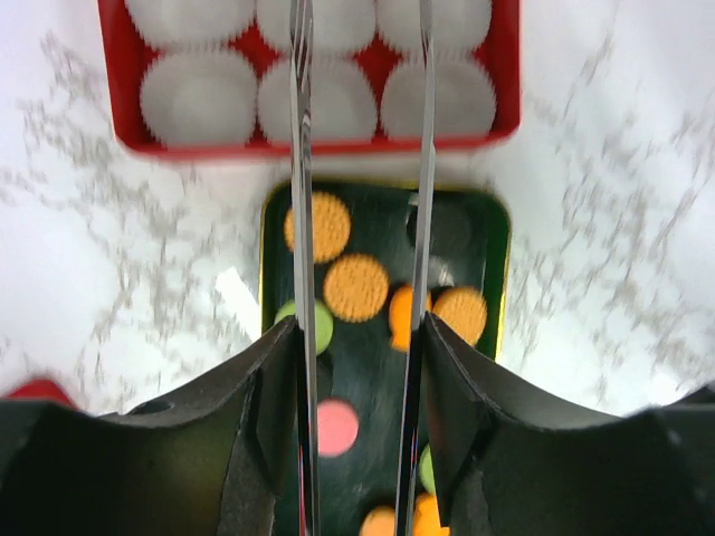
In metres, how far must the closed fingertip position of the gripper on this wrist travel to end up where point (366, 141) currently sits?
0.157

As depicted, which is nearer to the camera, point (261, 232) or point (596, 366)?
point (261, 232)

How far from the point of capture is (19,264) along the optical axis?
31.3cm

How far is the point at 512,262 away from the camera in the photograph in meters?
0.351

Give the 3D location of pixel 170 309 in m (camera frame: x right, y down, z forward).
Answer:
(-0.146, 0.030, 0.329)

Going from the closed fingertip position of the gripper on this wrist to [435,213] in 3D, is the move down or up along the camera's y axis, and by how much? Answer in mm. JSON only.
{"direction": "up", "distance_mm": 60}

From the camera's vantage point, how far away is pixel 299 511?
34.0cm

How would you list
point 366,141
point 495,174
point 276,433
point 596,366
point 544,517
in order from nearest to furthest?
point 544,517, point 276,433, point 366,141, point 495,174, point 596,366

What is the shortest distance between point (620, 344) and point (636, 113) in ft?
0.625

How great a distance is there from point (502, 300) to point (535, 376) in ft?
0.283

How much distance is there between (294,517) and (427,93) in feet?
1.132

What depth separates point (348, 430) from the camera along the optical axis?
34.4cm

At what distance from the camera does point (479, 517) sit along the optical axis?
7.4 centimetres

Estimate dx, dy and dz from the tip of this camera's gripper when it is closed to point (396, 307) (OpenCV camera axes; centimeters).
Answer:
(2.5, 1.0, 17.5)

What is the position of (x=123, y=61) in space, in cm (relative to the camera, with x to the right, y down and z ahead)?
(-14.4, -12.5, 26.0)

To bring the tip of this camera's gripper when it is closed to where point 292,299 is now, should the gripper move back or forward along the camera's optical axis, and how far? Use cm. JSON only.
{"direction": "forward", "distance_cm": 18.1}

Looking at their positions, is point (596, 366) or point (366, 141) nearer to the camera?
point (366, 141)

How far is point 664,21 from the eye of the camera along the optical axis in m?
0.338

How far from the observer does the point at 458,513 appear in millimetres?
89

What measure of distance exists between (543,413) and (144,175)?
0.321m

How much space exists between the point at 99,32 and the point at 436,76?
0.235 metres

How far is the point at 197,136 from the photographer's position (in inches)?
11.73

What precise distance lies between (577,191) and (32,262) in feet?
1.366

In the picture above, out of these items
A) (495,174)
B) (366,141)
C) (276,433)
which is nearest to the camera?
(276,433)

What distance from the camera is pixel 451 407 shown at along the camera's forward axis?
0.094 meters

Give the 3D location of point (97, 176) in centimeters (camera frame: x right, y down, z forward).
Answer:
(-19.1, -6.6, 31.1)

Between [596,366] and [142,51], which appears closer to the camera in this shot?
[142,51]
